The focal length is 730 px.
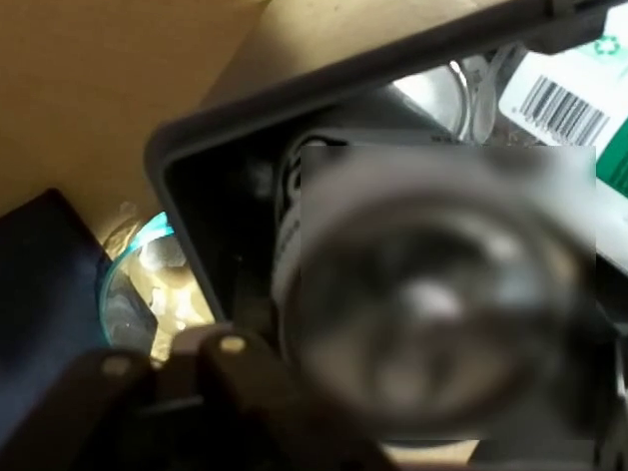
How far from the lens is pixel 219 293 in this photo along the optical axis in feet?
0.651

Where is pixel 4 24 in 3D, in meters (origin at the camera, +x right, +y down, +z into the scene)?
(-0.223, -0.152, 0.509)

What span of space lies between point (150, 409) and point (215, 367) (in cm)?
1.2

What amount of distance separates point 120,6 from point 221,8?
72mm

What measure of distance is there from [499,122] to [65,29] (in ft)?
1.251

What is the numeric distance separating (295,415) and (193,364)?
0.089 ft

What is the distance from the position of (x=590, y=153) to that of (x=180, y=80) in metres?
0.378

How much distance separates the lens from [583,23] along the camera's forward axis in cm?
17.5

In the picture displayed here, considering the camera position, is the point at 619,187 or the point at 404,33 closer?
the point at 404,33

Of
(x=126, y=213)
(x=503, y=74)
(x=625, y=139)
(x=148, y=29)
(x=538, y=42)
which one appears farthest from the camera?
(x=126, y=213)

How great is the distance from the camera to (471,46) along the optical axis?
0.175 meters

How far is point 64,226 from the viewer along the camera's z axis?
0.552m

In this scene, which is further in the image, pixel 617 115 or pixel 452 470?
pixel 617 115

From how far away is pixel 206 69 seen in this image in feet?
1.736

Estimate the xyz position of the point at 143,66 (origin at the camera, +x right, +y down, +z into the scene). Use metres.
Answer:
(-0.125, -0.124, 0.526)

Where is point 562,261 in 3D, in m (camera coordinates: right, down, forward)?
(0.050, 0.005, 0.153)

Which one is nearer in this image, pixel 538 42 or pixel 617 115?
pixel 538 42

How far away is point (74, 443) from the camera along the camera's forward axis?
0.099m

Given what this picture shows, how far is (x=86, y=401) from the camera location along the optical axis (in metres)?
0.110

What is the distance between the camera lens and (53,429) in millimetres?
100

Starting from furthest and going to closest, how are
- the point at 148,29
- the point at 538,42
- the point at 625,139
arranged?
1. the point at 148,29
2. the point at 625,139
3. the point at 538,42

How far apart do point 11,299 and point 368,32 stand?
0.344m

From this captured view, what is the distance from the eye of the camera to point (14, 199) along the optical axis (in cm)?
56.7
